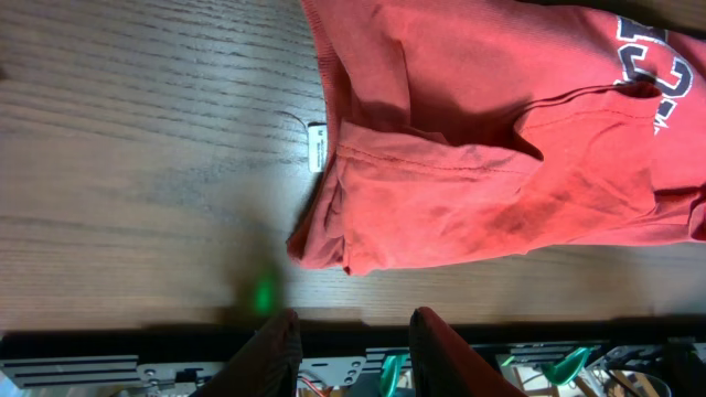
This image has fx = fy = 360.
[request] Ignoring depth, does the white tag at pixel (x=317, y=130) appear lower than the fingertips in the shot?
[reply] No.
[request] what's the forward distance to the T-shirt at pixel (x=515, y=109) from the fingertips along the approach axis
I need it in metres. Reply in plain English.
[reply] In the pointing direction, the distance still to close between the jaws and the T-shirt at pixel (x=515, y=109) is 0.116 m.
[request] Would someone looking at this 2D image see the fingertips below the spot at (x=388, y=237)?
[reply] Yes.
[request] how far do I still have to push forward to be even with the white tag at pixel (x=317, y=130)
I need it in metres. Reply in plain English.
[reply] The remaining forward travel before the fingers are even with the white tag at pixel (x=317, y=130) is 0.122 m.
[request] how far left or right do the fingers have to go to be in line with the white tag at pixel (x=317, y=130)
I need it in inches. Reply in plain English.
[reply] With respect to the gripper tips, the lateral displacement of the white tag at pixel (x=317, y=130) is 0.8 in left.
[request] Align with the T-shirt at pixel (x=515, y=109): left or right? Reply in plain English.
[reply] The lateral correction needed for the T-shirt at pixel (x=515, y=109) is to the right.
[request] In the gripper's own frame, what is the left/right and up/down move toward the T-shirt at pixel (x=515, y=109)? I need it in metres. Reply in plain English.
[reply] The sideways and vertical offset from the gripper's axis to the T-shirt at pixel (x=515, y=109) is 0.084 m right and 0.032 m up.
